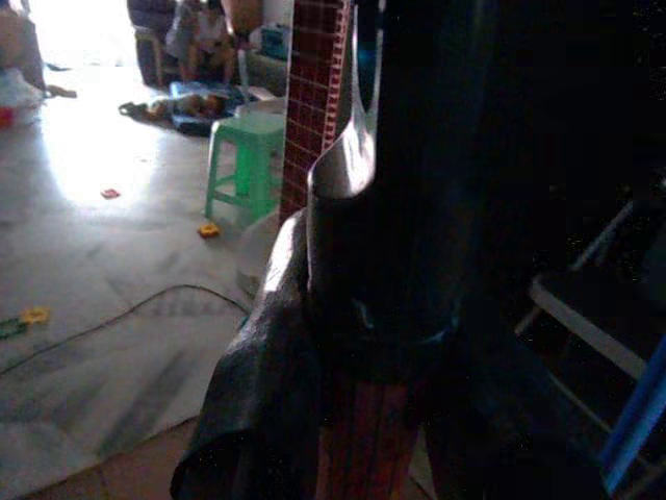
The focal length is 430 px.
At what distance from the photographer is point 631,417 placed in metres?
0.345

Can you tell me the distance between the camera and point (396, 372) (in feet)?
0.215

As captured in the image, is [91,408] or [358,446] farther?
[91,408]

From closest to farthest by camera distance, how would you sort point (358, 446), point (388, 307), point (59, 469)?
point (388, 307), point (358, 446), point (59, 469)

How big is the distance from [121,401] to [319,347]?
3.745 feet

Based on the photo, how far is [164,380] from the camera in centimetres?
109.0

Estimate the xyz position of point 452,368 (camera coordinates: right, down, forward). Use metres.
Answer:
(0.018, 0.019, 0.066)

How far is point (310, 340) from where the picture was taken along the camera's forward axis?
0.069m

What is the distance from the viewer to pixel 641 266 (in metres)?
1.037

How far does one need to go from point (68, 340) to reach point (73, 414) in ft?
0.867

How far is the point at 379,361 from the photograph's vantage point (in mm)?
64

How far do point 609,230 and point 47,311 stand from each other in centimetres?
156.5

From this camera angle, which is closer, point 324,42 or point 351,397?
point 351,397

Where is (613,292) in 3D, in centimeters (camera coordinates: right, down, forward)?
(64.8, 10.0, 98.3)

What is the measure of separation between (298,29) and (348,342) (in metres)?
1.034

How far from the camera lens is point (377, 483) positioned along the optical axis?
0.285ft

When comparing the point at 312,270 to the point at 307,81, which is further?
the point at 307,81

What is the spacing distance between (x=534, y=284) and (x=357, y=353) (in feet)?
3.492

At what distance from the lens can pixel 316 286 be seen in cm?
6.5

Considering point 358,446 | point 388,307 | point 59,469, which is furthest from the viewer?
point 59,469

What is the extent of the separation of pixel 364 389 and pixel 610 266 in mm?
1230

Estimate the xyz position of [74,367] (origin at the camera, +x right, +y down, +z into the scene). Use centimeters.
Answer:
(-67.5, 30.4, 109.0)

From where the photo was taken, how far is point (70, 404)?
99.8cm
